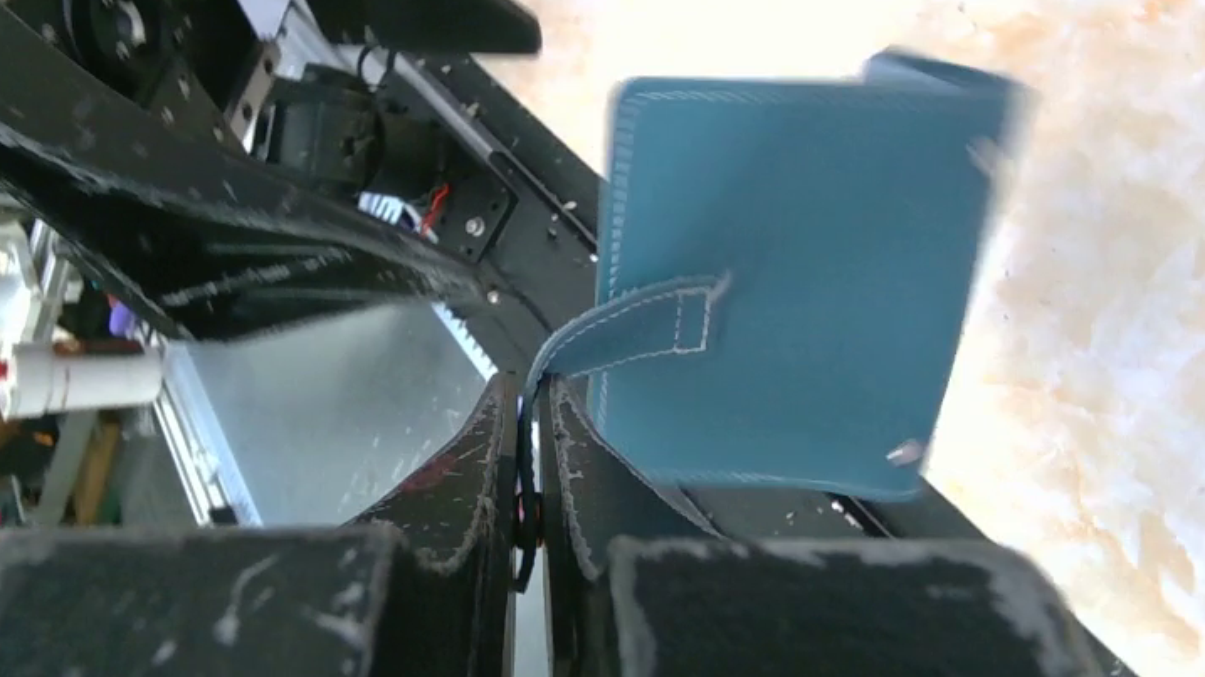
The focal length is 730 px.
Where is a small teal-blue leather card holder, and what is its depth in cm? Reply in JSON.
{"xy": [797, 195], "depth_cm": 15.0}
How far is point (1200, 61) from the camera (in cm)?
27.5
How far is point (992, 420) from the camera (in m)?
0.32
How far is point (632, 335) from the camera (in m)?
0.15
